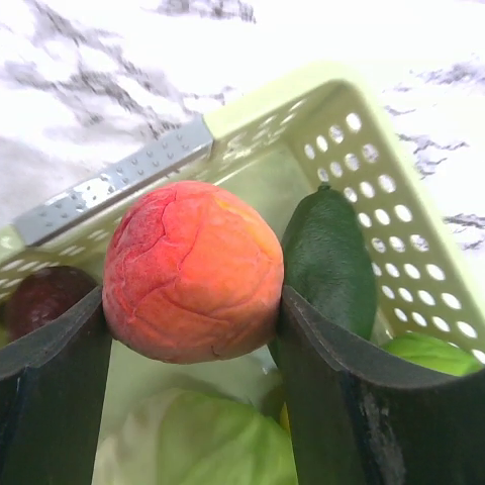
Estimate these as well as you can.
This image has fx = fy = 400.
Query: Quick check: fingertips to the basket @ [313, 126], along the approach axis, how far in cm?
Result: 9.1 cm.
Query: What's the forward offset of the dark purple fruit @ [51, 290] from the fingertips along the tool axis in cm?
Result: 1.8 cm.
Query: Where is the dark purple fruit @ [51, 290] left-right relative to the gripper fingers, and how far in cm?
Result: Left: 6.7 cm.
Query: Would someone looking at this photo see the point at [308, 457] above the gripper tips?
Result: No.
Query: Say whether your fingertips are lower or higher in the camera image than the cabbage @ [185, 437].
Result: Higher.
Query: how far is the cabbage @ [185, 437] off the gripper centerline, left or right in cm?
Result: Left: 0.6 cm.
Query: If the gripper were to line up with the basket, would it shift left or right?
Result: Right.
